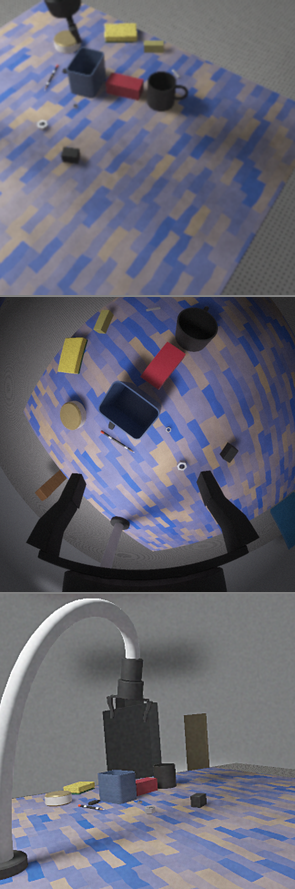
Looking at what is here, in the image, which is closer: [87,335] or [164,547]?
[87,335]

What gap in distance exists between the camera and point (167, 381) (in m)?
0.30

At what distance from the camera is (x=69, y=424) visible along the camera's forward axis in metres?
0.34

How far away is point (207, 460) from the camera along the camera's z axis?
0.36 metres

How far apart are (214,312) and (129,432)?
395 mm

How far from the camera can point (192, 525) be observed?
494 millimetres

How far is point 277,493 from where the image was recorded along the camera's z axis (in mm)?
380

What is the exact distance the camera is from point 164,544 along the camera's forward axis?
59.6cm

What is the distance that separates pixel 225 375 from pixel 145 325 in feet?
0.79

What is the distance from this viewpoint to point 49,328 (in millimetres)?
818

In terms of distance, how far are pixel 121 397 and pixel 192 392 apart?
0.18m

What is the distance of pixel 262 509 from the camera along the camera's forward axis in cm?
42.3

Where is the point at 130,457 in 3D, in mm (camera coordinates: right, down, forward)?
(-49, 38, 396)

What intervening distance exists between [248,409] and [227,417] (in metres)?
0.07

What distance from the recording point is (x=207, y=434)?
336mm

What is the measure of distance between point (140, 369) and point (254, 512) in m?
0.74

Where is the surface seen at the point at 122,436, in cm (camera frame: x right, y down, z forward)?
(-6.9, -2.1, 37.4)

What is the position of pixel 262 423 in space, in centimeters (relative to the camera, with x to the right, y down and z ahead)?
(34.6, -5.7, 29.4)

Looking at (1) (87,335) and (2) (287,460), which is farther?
(2) (287,460)

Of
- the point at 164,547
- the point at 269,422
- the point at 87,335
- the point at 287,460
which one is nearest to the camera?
the point at 87,335

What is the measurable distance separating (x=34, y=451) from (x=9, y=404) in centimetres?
98.5

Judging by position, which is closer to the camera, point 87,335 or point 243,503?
point 87,335

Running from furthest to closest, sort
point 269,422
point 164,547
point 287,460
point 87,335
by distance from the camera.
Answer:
point 164,547, point 287,460, point 269,422, point 87,335
